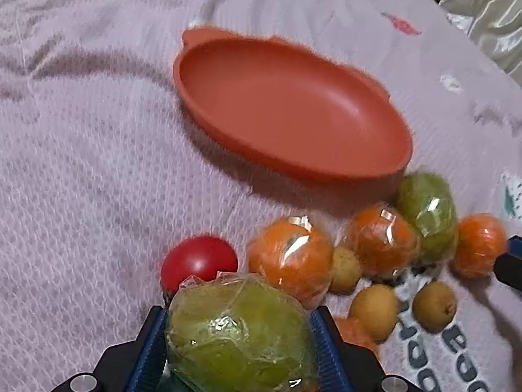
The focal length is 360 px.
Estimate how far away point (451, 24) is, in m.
0.489
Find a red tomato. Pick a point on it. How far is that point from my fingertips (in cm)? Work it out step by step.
Where the fingertips would meet: at (236, 325), depth ~ 13.1 cm
Red tomato: at (200, 261), depth ~ 14.1 cm
Forward = object depth - fingertip depth = 14.1 - 13.1 = 1.0 cm
Right of the fingertips ~ -1.4 cm
Down from the fingertips ~ -2.3 cm
Total distance = sqrt(forward**2 + right**2 + down**2) = sqrt(1.0**2 + (-1.4)**2 + (-2.3)**2) = 2.9 cm
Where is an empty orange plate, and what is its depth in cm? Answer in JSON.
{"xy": [290, 114], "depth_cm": 22.0}
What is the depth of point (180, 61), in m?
0.189
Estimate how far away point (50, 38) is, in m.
0.194
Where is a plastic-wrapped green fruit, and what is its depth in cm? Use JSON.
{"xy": [241, 348], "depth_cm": 9.4}
